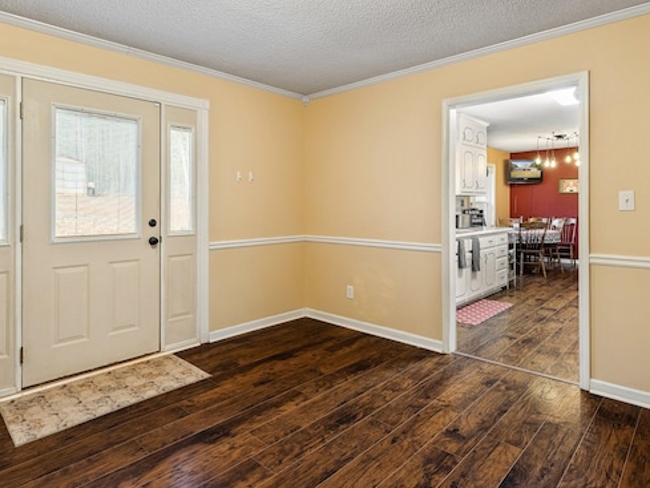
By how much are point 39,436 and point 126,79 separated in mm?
2480

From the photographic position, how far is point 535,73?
114 inches

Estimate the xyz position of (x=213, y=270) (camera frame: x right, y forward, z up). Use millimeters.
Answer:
(-1022, 3785, -242)

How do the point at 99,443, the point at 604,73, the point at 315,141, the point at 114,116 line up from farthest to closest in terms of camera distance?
the point at 315,141 → the point at 114,116 → the point at 604,73 → the point at 99,443

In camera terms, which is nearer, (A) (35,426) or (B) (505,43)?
(A) (35,426)

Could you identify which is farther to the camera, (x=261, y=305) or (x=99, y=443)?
(x=261, y=305)

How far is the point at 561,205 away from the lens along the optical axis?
8678 mm

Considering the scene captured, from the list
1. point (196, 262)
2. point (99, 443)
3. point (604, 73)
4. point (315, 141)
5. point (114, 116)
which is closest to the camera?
point (99, 443)

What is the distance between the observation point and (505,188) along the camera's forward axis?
9135 millimetres

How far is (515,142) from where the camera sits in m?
7.84

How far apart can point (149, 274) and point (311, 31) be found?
2238 mm

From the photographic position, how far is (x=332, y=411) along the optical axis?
8.20 ft

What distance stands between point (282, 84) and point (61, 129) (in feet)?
6.54

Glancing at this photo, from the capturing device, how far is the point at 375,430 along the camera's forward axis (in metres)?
2.29

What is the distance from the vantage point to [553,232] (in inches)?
296

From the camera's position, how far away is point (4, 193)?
2.64 meters

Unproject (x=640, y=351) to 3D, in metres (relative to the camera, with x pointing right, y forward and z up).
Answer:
(1.96, 2.55, -0.67)

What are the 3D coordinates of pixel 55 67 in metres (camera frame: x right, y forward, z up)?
(-1.84, 2.81, 1.20)

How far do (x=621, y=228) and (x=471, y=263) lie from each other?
252cm

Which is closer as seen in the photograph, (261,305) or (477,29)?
(477,29)

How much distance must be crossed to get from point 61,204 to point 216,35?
160 centimetres

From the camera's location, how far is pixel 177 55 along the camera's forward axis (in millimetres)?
3280

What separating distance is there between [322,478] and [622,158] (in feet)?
8.39
